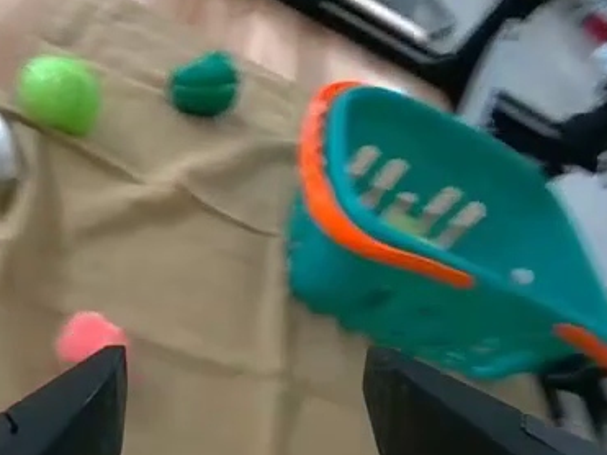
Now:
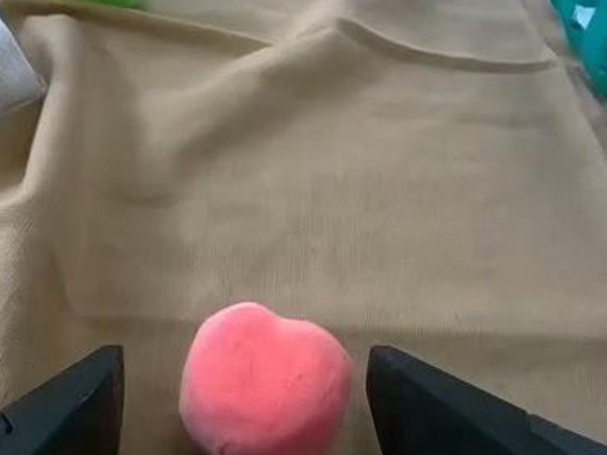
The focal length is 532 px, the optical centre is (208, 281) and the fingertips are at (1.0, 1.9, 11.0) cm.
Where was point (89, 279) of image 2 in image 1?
[25, 282]
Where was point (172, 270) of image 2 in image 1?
[62, 289]
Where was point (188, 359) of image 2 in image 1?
[61, 330]
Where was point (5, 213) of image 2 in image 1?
out of view
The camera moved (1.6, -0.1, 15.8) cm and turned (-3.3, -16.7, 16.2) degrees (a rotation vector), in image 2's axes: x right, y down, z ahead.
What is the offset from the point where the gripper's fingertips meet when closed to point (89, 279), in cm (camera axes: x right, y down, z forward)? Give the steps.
Same point in image 1: (25, 282)
Lens distortion: small
With the camera's turn undone = (25, 282) rotated by (3.3, 16.7, -16.2) degrees = (188, 279)
Parallax in x = 188 - 89 = 99 px
Pixels from centre = 188 - 208 = -20 px
Depth = (focal length · move right - pixels from centre · move ahead) / parallax = (532 · 1.6 - (-20) · 15.8) / 99 = (851.2 - (-316)) / 99 = 1167.2 / 99 = 11.8 cm
Right of the camera = (x - centre x) · depth / focal length = (89 - 208) · 11.8 / 532 = -2.6 cm
Down from the camera = (y - centre y) · depth / focal length = (279 - 281) · 11.8 / 532 = 0.0 cm
Offset = (right, down, depth) - fingertips = (-2.6, 0.0, 11.8) - (1.0, 1.9, 11.0) = (-3.6, -1.9, 0.8) cm
Between the fingers? maybe
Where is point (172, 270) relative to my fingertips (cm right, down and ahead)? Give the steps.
Same point in image 1: (62, 289)
Lens distortion: small
With the camera's turn undone = (62, 289) rotated by (3.3, 16.7, -16.2) degrees = (222, 276)
Parallax in x = 222 - 172 = 50 px
Pixels from centre = 222 - 208 = 14 px
Depth = (focal length · move right - pixels from centre · move ahead) / parallax = (532 · 1.6 - 14 · 15.8) / 50 = (851.2 - 221.2) / 50 = 630 / 50 = 12.6 cm
Right of the camera = (x - centre x) · depth / focal length = (172 - 208) · 12.6 / 532 = -0.9 cm
Down from the camera = (y - centre y) · depth / focal length = (270 - 281) · 12.6 / 532 = -0.3 cm
Offset = (right, down, depth) - fingertips = (-0.9, -0.3, 12.6) - (1.0, 1.9, 11.0) = (-1.9, -2.2, 1.6) cm
Between the fingers? no
